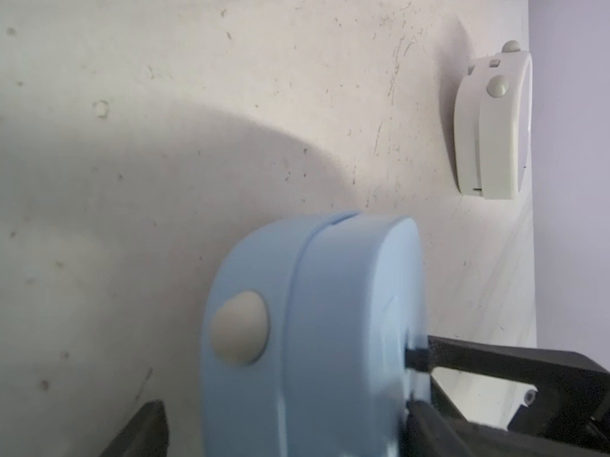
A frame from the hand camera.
In the wrist camera image, the vertical offset of the white clock from the gripper's pointing line is 15 mm up.
Your fingertips get to the alarm if you move the hand 5 mm right, 32 mm up and 6 mm back.
The white clock is at a depth of 256 mm.
